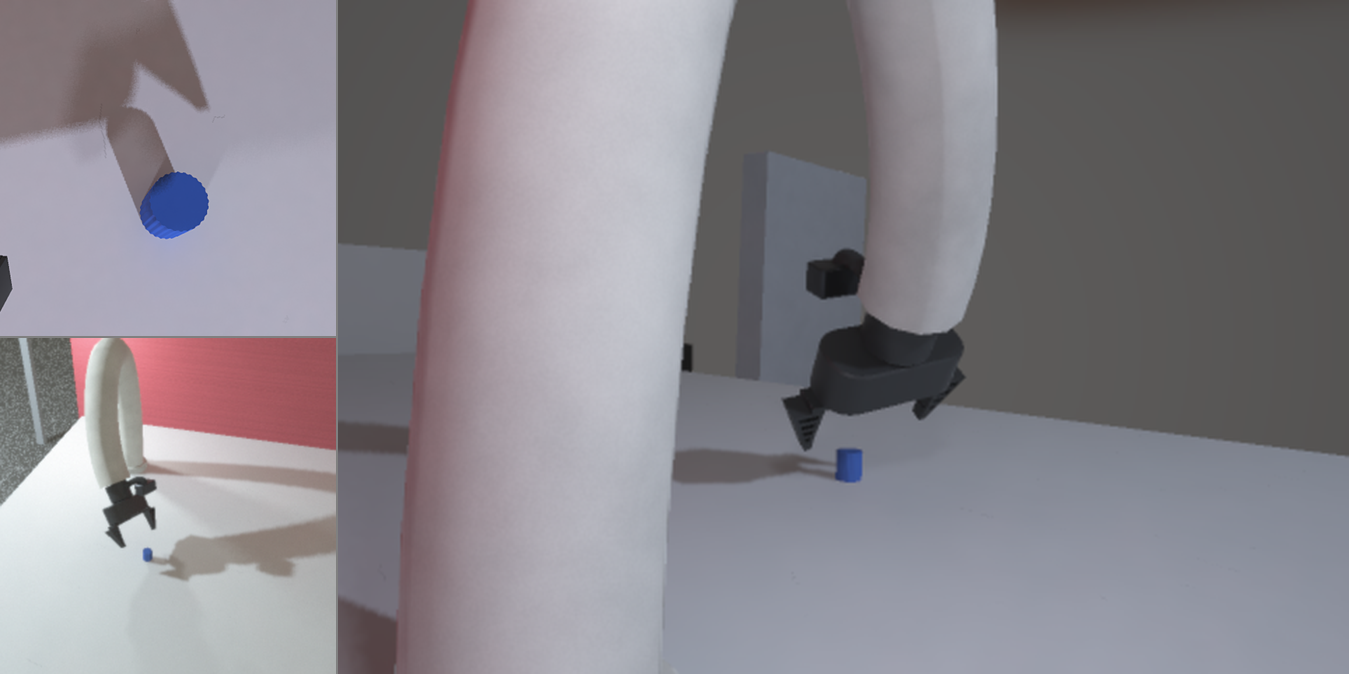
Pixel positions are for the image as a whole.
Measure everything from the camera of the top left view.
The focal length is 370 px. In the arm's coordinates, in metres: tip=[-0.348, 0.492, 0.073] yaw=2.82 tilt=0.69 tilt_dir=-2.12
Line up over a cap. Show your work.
Cap: pixel (174, 206)
Going straight down, the gripper lands at: (157, 276)
Offset right in the image ≈ 0.002 m
Offset up in the image ≈ 0.024 m
Image right, in the arm's axes = (cos(yaw), sin(yaw)) = (cos(2.82), sin(2.82)) = (-0.949, 0.316)
Image up, in the arm's axes = (-sin(yaw), cos(yaw)) = (-0.316, -0.949)
Move = offset right · image right + offset up · image up = 0.002 · (-0.949, 0.316) + 0.024 · (-0.316, -0.949) = (-0.009, -0.022) m
Target = tip + move = (-0.348, 0.492) + (-0.009, -0.022) = (-0.357, 0.470) m
Distance to move = √((-0.009)² + (-0.022)²) = 0.024 m
Lined up already (within 0.02 m)? 0.024 ≥ 0.02, so no
